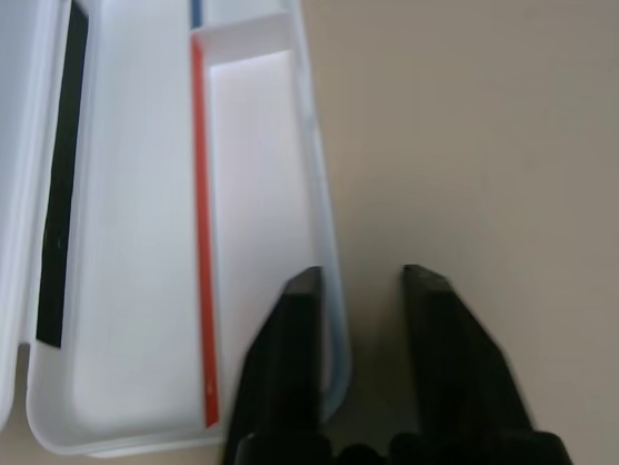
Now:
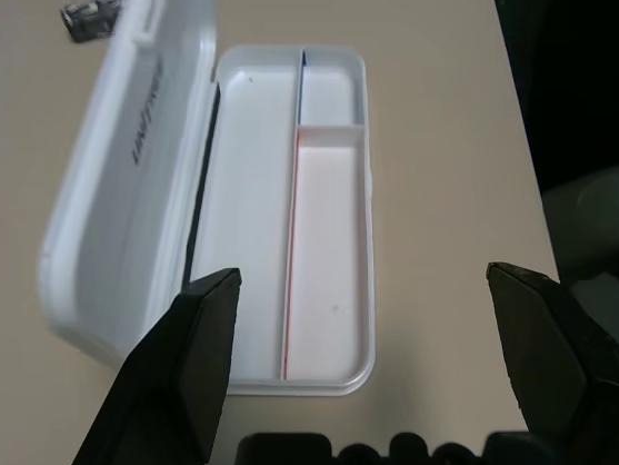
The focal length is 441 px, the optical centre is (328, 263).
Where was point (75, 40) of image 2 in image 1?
out of view
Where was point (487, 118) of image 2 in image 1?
out of view
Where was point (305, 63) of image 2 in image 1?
out of view
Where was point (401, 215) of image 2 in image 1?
out of view
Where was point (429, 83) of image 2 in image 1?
out of view
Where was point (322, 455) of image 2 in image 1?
on the gripper
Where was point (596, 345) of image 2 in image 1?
on the gripper
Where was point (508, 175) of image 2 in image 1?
out of view
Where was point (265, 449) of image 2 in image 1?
on the gripper
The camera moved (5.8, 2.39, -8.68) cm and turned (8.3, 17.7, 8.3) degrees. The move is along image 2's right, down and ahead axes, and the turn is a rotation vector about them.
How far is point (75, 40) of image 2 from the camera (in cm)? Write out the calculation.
Match in image 1: out of view, so can't triangulate
Depth ≈ 27.9 cm
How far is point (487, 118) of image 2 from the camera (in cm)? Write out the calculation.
Match in image 1: out of view, so can't triangulate
Depth ≈ 26.1 cm
